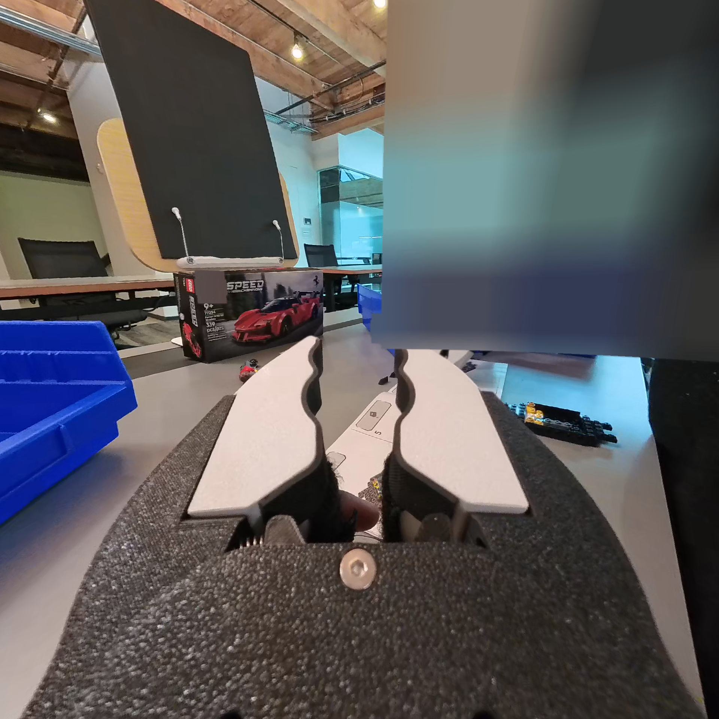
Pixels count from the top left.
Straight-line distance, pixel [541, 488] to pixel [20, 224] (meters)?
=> 7.491 m
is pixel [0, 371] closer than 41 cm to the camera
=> Yes
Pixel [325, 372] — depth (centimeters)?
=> 45.3 cm
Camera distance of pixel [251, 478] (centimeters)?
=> 6.9 cm
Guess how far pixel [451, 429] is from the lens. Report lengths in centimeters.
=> 8.1 cm
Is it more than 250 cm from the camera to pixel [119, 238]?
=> Yes
